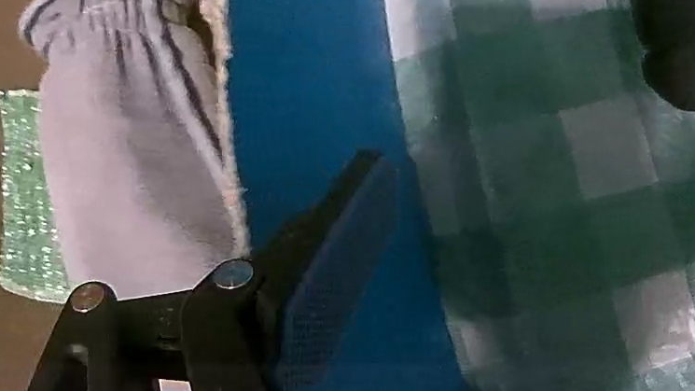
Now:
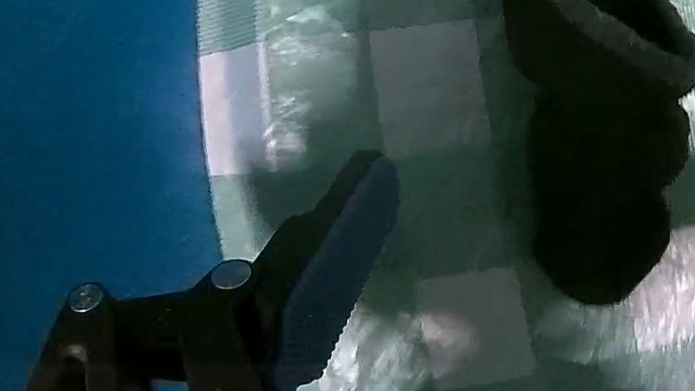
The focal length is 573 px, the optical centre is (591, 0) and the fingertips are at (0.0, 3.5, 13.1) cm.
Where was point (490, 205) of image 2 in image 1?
[609, 49]
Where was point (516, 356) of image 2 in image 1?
[639, 166]
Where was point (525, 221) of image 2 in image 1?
[636, 58]
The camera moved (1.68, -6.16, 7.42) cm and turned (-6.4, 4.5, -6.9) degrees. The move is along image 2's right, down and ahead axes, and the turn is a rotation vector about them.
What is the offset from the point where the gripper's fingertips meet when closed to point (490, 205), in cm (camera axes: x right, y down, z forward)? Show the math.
In image 1: (609, 49)
Lens distortion: small
Without the rotation = (609, 49) rotated by (6.4, -4.5, 6.9) degrees = (562, -16)
Disparity in y = -16 - 205 = -221 px
Pixels from centre = -16 - 0 = -16 px
Depth = (focal length × move down - pixels from centre × move ahead) / disparity = (573 × (-6.16) - (-16) × 7.42) / (-221) = (-3529.68 - (-118.72)) / (-221) = -3410.96 / (-221) = 15.4 cm
Right of the camera ≈ -2.9 cm
Down from the camera ≈ 5.9 cm
From the fingertips = (right, down, depth) - fingertips = (-2.9, 5.9, 15.4) - (0.0, 3.5, 13.1) = (-2.9, 2.4, 2.3) cm
Between the fingers? no
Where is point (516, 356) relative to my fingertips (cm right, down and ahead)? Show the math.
In image 1: (639, 166)
Lens distortion: too large to triangulate
Estimated depth ≈ 13.8 cm
Right of the camera ≈ -2.1 cm
Down from the camera ≈ 10.0 cm
From the fingertips = (right, down, depth) - fingertips = (-2.1, 10.0, 13.8) - (0.0, 3.5, 13.1) = (-2.1, 6.5, 0.7) cm
Between the fingers? no
